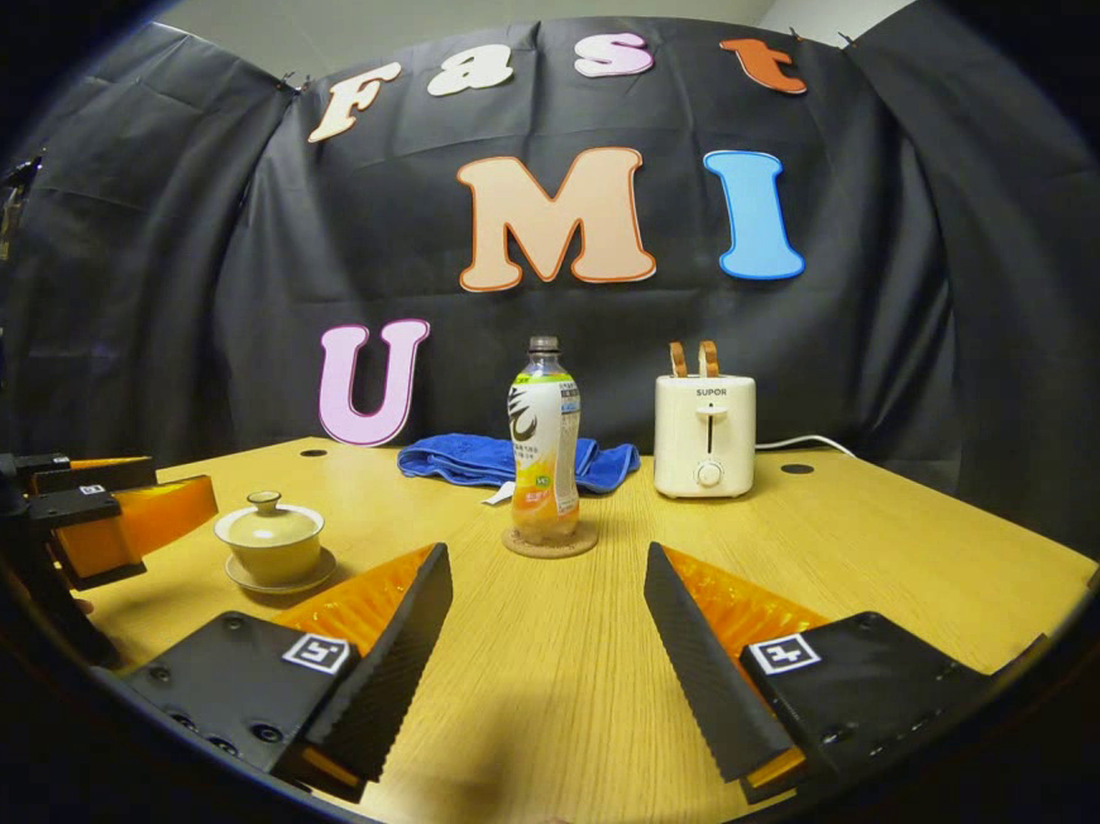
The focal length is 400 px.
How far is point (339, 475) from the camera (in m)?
0.601
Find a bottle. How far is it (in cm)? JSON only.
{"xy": [544, 441], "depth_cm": 37.5}
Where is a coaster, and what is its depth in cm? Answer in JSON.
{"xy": [567, 547], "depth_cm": 37.0}
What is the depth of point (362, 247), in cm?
90.2
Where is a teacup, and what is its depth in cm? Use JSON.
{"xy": [272, 541], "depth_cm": 22.3}
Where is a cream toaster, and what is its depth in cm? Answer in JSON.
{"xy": [706, 435], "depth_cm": 47.8}
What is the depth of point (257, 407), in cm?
87.8
